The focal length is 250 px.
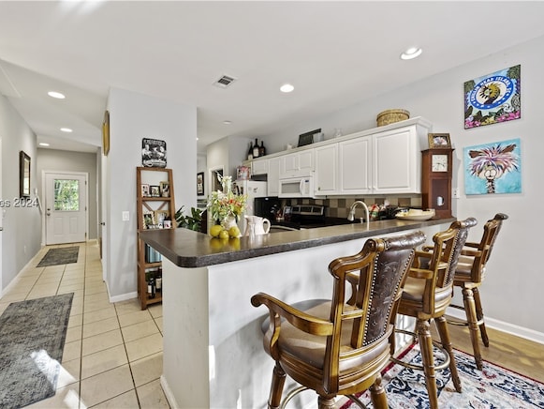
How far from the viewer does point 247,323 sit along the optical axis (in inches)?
47.7

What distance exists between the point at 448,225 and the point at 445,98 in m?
1.41

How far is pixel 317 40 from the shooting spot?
223 cm

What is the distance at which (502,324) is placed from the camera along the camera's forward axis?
99.9 inches

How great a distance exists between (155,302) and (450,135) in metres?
3.93

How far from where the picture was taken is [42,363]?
6.28ft

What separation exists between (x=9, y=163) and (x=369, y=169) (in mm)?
5088

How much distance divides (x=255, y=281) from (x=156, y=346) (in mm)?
1605

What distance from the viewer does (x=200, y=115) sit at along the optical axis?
407 cm

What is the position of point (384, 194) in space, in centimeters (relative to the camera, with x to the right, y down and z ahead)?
(145, -13, 332)

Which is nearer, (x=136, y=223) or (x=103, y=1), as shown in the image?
(x=103, y=1)

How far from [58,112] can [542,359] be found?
6426mm

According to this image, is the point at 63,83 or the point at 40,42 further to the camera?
the point at 63,83

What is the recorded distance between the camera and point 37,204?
555 centimetres

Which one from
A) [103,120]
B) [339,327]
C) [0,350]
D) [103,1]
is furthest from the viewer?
[103,120]

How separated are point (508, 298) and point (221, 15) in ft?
11.8

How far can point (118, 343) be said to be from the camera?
7.30ft

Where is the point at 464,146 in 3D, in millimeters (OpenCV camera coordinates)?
(2029, -608, 2724)

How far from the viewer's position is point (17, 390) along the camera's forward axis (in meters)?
1.64

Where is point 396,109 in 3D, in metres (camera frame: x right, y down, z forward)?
(1.50, -1.15, 3.09)

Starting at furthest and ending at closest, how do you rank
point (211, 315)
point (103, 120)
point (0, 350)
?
point (103, 120) > point (0, 350) > point (211, 315)

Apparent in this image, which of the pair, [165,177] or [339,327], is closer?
[339,327]

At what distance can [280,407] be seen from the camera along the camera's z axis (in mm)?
1095
